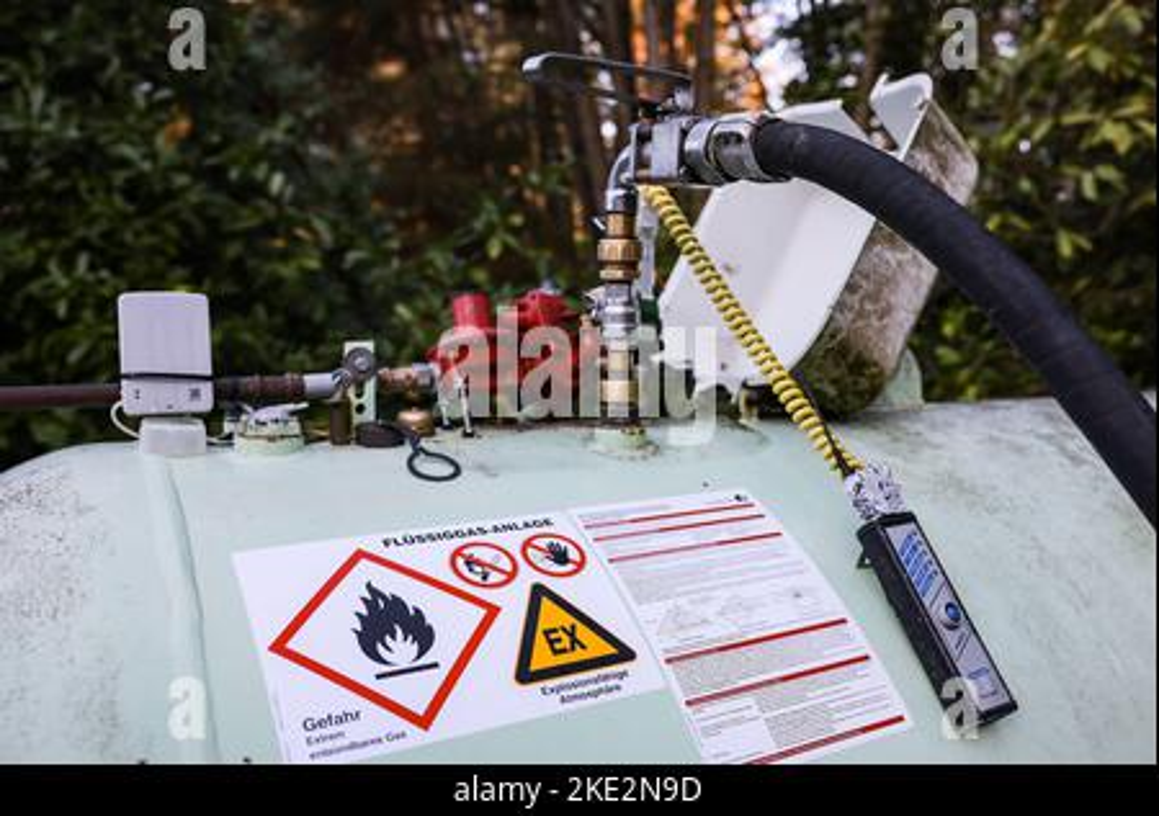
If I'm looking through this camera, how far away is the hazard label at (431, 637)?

approximately 1.21 meters

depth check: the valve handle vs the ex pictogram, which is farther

the valve handle

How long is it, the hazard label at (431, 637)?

approximately 0.30 meters

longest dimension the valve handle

approximately 0.16 meters

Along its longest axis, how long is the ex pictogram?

approximately 0.09 meters

